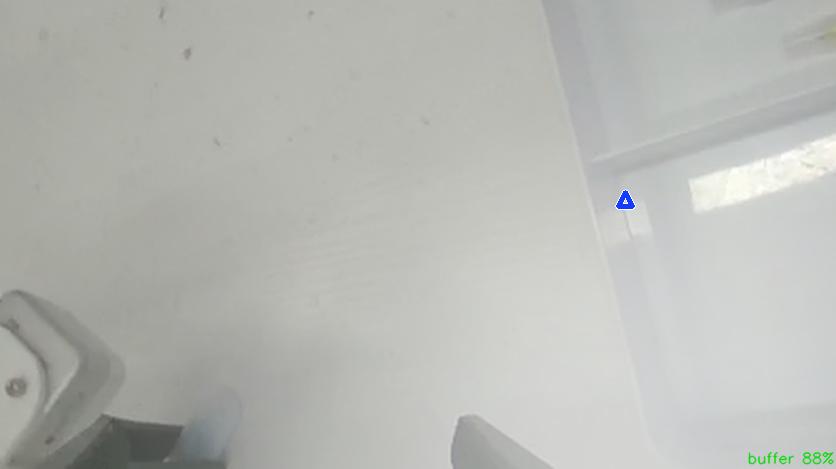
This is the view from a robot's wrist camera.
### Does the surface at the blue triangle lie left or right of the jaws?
right

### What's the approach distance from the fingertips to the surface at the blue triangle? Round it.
5 inches

